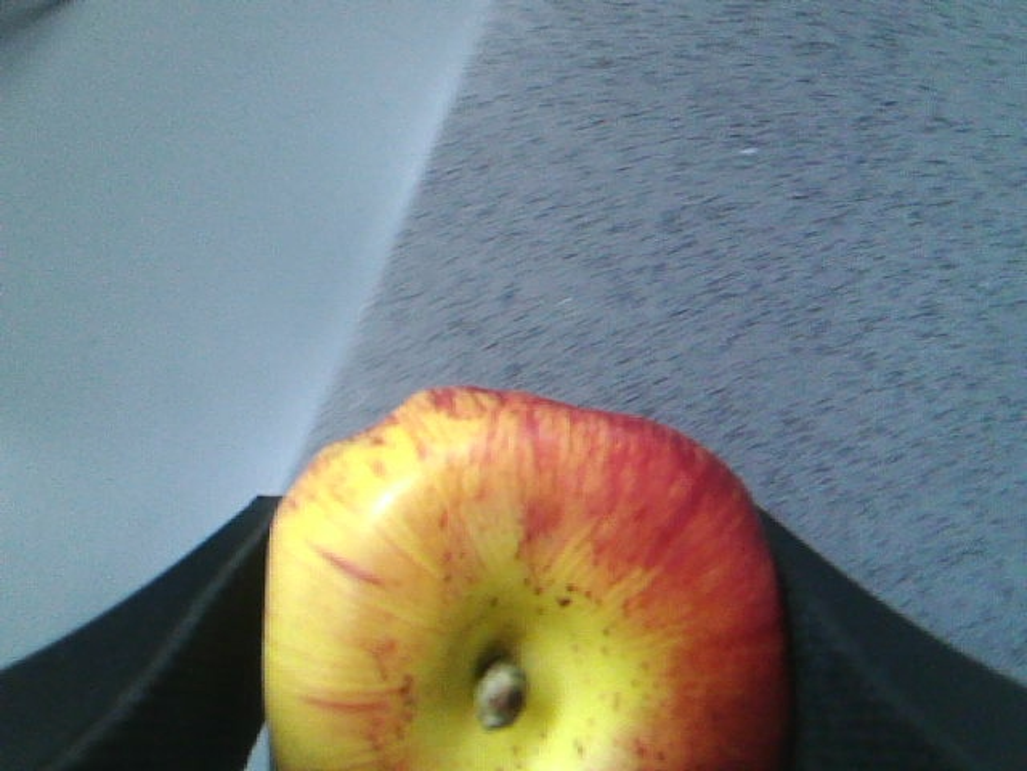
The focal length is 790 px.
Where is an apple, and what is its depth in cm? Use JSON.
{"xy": [519, 579], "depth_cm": 9.0}
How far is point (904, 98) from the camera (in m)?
0.353
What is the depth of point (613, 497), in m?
0.090
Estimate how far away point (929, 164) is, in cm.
34.2
